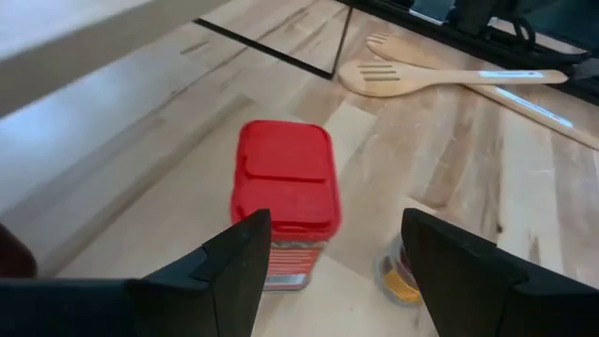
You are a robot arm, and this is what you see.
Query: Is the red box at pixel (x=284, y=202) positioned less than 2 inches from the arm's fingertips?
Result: Yes
